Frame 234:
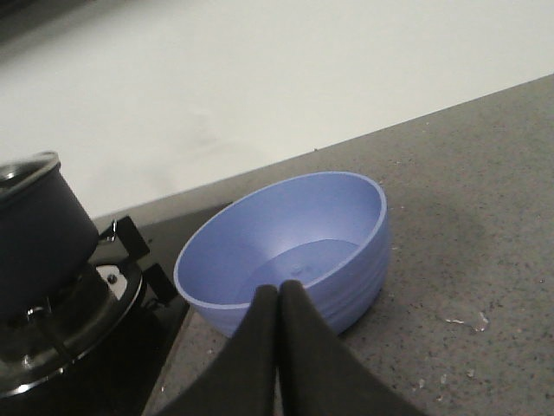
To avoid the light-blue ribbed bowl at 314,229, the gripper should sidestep left.
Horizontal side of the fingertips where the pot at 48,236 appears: left
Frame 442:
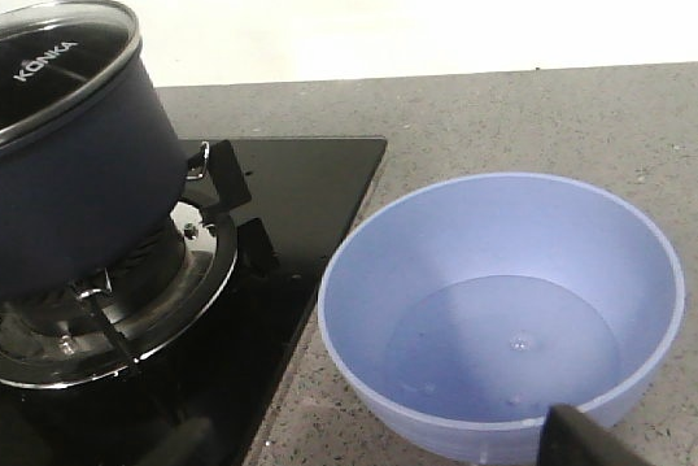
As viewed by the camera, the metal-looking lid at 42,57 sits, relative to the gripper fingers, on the left.
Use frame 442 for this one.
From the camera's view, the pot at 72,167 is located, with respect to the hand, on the left.
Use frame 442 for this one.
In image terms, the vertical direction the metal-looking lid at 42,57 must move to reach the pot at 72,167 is down.
